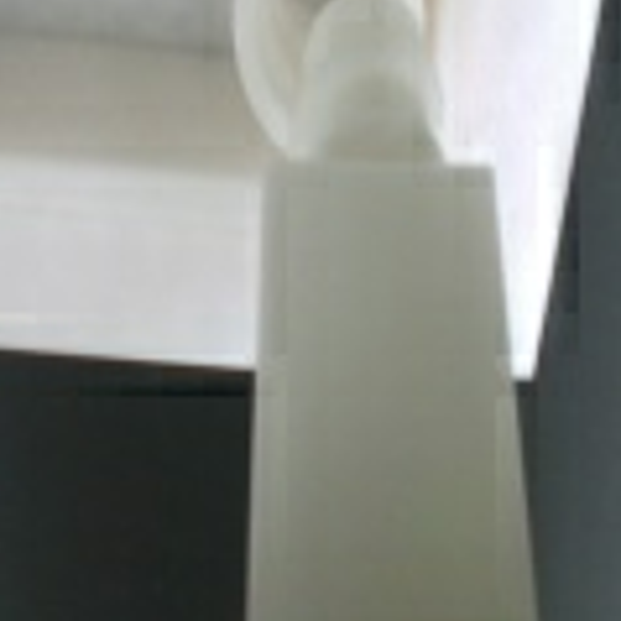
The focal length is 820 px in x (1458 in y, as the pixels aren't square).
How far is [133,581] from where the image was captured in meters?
0.243

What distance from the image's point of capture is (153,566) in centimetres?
24.0

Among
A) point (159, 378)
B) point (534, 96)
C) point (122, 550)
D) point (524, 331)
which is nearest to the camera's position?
point (534, 96)

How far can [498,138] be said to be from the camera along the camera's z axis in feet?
0.497

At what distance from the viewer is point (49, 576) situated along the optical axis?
0.795 feet

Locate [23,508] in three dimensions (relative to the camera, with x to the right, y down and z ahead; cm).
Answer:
(-7.9, 3.1, 23.2)

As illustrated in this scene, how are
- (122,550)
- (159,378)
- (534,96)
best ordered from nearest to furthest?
(534,96), (159,378), (122,550)

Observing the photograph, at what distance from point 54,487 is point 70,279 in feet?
0.244

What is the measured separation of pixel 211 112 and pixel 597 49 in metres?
0.083

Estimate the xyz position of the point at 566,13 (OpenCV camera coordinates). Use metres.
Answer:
(0.045, -0.029, 0.142)

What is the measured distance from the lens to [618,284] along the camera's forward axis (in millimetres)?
199

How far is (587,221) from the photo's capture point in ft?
0.631

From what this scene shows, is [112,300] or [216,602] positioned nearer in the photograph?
[112,300]

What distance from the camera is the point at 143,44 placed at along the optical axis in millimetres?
174

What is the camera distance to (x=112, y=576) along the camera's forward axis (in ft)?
0.793

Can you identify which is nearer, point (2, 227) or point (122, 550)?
point (2, 227)

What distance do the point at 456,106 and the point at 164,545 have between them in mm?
125

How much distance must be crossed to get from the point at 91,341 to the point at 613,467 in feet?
0.453

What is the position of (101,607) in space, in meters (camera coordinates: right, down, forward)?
(-0.062, 0.050, 0.247)

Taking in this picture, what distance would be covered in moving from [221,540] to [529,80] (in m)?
0.125

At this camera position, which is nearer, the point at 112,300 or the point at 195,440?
the point at 112,300

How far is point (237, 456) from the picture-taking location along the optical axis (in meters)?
0.223

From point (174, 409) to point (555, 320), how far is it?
0.098m
